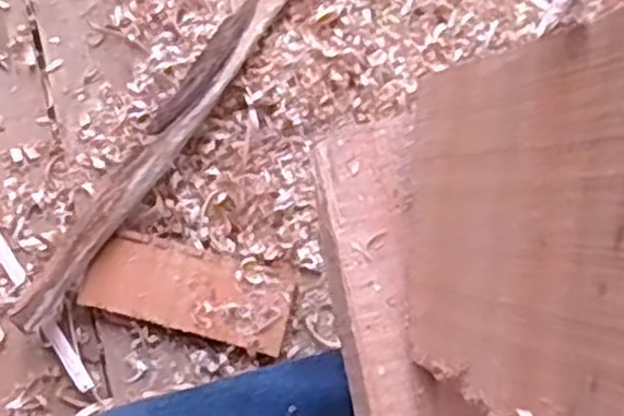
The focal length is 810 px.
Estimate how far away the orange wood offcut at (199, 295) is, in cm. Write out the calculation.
Edge pixels: (90, 266), (288, 322)
True span ≈ 11.8 cm
Apparent span = √((288 - 90)² + (322 - 266)²) = 206 px
Depth = focal length × true span / apparent span = 810 × 11.8 / 206 = 46.4 cm
